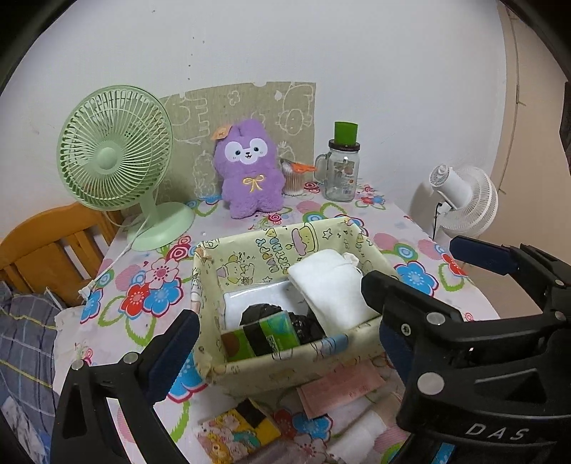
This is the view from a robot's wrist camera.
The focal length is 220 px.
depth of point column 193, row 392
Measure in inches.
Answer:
7.6 in
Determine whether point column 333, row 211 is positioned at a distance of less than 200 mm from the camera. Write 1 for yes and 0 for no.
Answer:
0
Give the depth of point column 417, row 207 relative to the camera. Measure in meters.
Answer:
0.797 m
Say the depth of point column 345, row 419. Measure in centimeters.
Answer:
17.2 cm
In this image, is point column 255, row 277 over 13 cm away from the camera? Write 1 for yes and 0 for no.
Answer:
1
